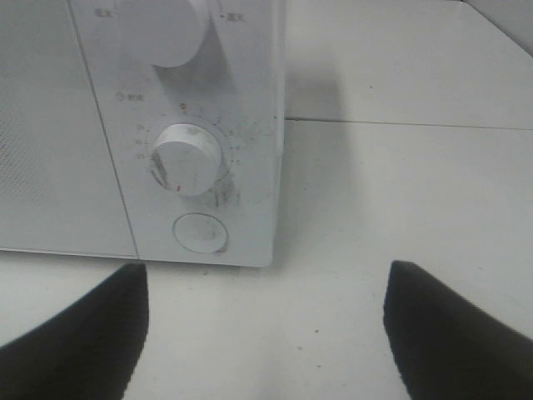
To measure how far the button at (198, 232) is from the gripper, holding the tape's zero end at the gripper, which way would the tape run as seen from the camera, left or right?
Left.
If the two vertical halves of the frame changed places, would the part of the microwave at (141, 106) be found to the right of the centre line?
Yes.
